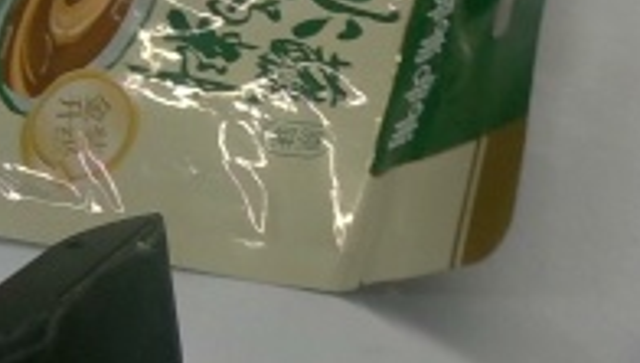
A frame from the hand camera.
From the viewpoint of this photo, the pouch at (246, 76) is 181 mm away.
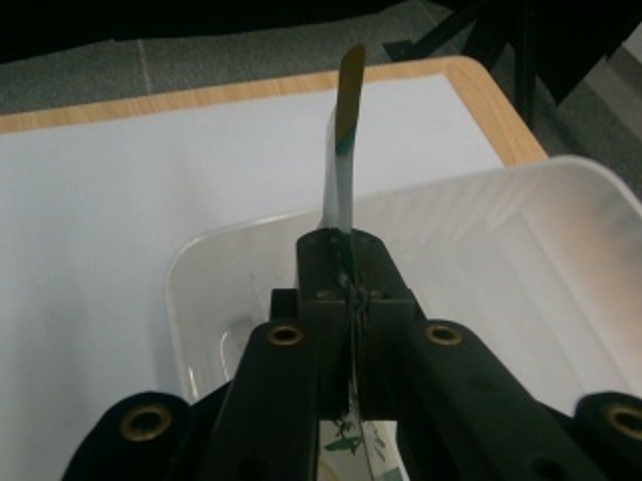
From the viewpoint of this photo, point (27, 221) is 273 mm away.
